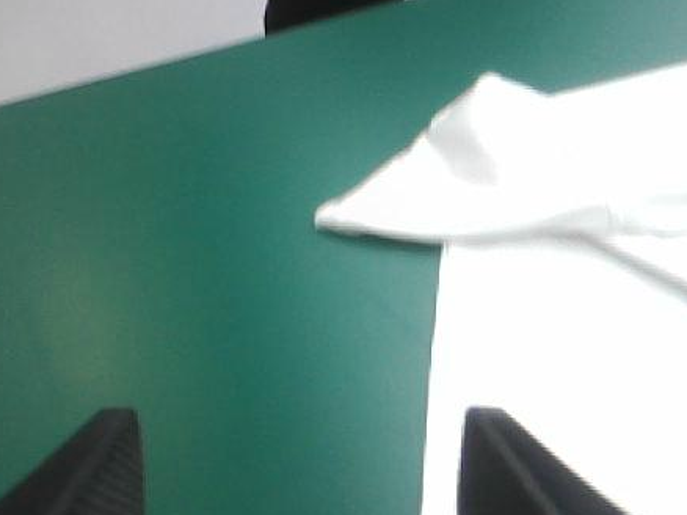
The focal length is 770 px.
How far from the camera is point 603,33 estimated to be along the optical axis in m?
0.52

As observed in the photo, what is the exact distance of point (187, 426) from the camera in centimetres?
44.3

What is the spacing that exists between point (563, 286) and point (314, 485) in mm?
178

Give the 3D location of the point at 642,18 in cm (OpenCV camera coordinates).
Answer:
(19.4, -15.6, 52.4)

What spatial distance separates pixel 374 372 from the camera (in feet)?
1.44

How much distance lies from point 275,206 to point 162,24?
152.6cm

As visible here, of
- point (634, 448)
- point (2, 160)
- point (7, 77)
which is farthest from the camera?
point (7, 77)

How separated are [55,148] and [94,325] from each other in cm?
15.0

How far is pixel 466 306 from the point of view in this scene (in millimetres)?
450

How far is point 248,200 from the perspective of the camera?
0.51 meters

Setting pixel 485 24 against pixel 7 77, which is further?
pixel 7 77

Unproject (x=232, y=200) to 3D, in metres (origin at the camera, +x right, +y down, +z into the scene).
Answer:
(-0.073, -0.038, 0.508)

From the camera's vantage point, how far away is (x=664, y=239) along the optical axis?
0.45 metres

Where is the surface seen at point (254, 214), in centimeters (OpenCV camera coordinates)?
(-5.8, -2.8, 50.1)

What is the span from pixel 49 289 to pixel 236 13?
148.3 cm

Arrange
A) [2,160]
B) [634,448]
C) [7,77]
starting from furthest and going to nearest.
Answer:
[7,77], [2,160], [634,448]

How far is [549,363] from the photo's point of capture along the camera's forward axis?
42.9cm

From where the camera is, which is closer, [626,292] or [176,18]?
[626,292]

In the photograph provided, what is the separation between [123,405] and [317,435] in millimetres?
119

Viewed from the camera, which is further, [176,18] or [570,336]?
[176,18]

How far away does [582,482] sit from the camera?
0.10 m

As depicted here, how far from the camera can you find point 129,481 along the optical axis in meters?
0.11

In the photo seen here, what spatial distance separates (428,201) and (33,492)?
405 millimetres
